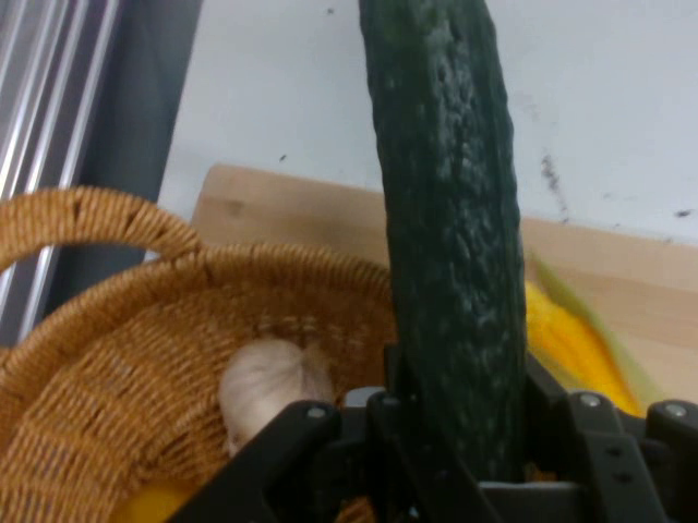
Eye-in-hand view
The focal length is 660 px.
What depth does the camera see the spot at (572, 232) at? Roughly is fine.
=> About 0.29 metres
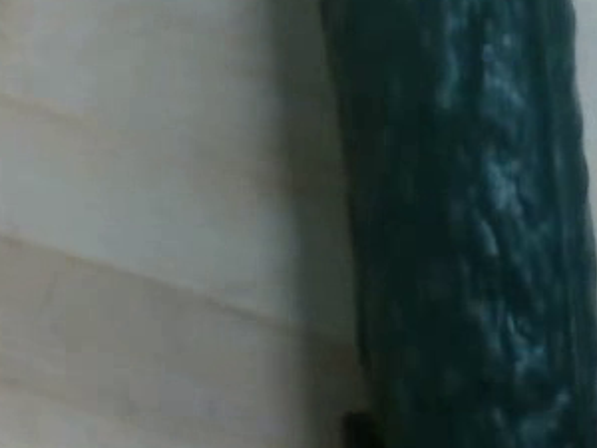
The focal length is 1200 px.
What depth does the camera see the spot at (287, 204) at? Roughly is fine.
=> About 0.22 metres
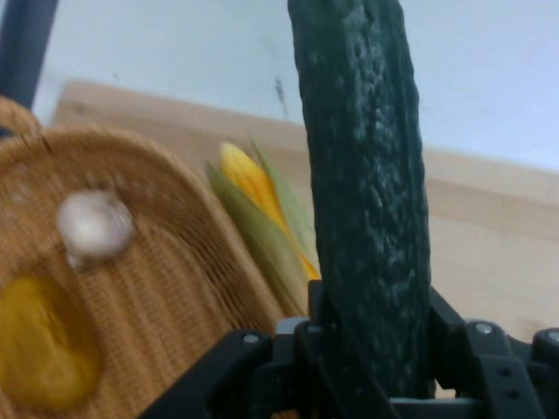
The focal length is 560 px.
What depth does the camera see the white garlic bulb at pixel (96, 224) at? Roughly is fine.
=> About 0.37 metres
